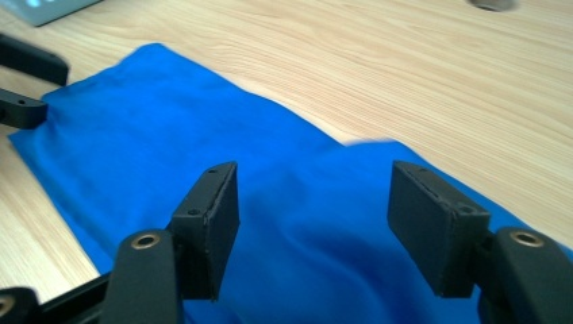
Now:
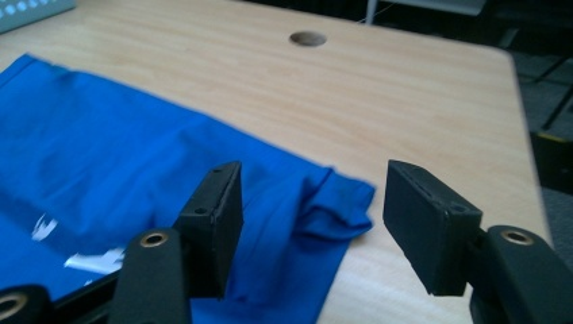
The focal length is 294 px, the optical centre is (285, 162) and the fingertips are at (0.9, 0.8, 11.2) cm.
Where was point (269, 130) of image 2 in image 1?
[468, 115]
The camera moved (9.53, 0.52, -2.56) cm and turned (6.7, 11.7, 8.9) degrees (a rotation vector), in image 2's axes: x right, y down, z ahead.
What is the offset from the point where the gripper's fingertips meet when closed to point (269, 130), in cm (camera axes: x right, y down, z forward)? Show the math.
Same point in image 1: (468, 115)
Lens distortion: small
Corrected for the turn = (468, 115) rotated by (-6.7, -11.7, -8.9) degrees = (386, 132)
Disparity in x = 386 − 269 = 117 px
Pixels from centre = 386 − 285 = 101 px
Depth = (focal length × move right − pixels from centre × move ahead) ÷ disparity = (294 × 9.53 − 101 × (-2.56)) ÷ 117 = (2801.82 − (-258.56)) ÷ 117 = 3060.38 ÷ 117 = 26.2 cm
Right of the camera = (x − centre x) × depth ÷ focal length = (269 − 285) × 26.2 ÷ 294 = -1.4 cm
Down from the camera = (y − centre y) × depth ÷ focal length = (130 − 162) × 26.2 ÷ 294 = -2.9 cm
From the fingertips = (right, down, depth) − fingertips = (-1.4, -2.9, 26.2) − (0.9, 0.8, 11.2) = (-2.3, -3.7, 15.0) cm
Between the fingers? no
